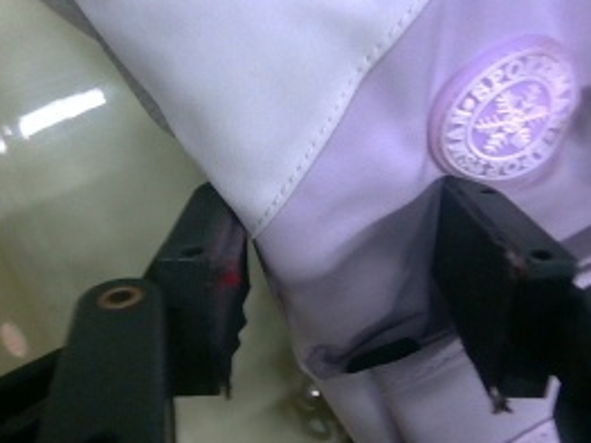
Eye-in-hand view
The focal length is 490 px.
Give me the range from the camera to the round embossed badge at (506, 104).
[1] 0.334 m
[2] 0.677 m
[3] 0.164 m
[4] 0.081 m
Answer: 4
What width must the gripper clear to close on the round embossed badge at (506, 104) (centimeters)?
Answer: 2.8 cm
